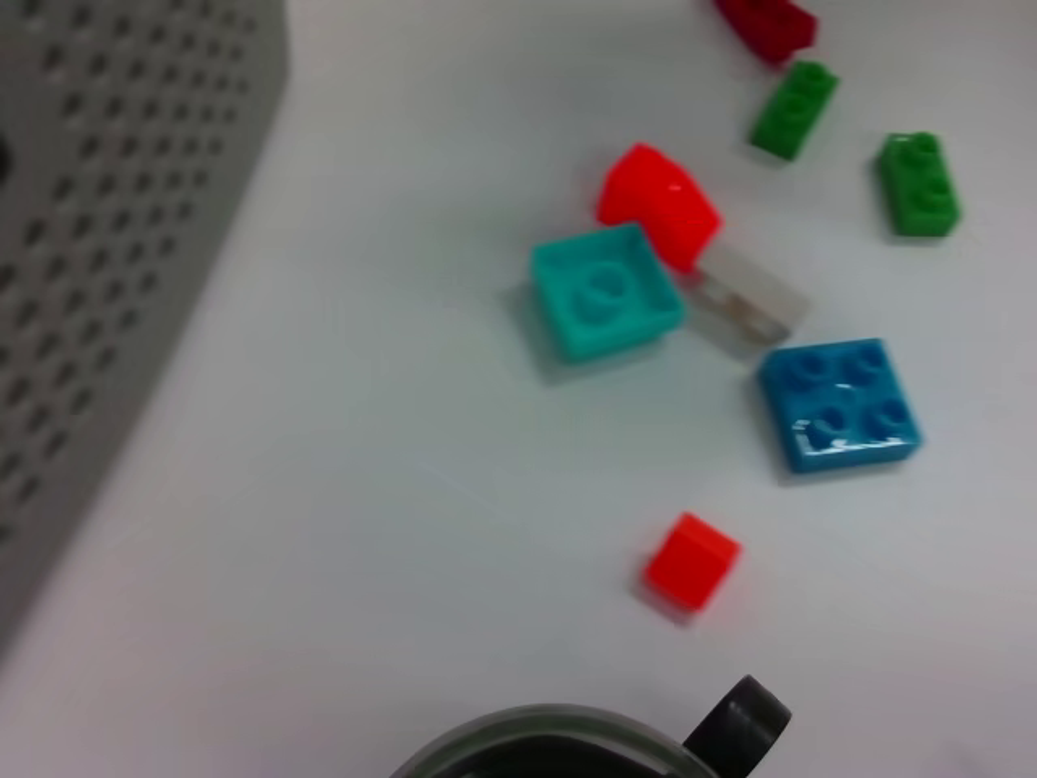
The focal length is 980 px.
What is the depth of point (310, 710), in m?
0.213
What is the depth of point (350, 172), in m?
0.288
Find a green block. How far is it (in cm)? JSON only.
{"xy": [786, 122], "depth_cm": 29.5}
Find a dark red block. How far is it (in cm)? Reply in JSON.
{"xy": [775, 28], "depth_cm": 31.6}
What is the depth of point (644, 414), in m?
0.255
